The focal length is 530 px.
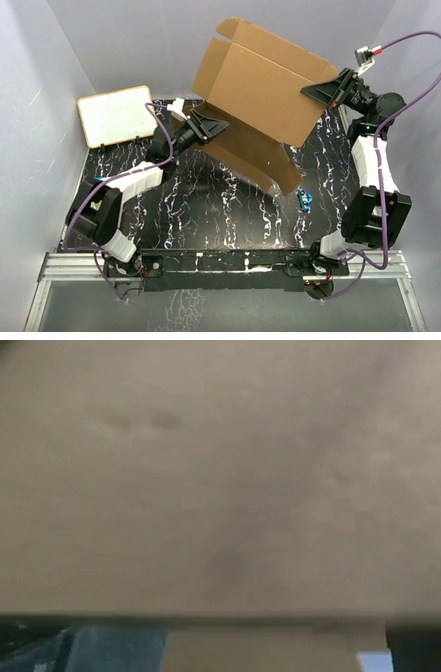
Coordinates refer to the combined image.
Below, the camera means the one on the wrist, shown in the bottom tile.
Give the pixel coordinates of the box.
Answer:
(264, 423)

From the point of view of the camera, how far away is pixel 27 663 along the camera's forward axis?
0.230 ft

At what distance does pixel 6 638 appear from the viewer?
0.268 feet

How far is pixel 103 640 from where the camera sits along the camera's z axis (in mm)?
97

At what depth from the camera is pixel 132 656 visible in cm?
11.5

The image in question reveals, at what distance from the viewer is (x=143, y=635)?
0.123 m
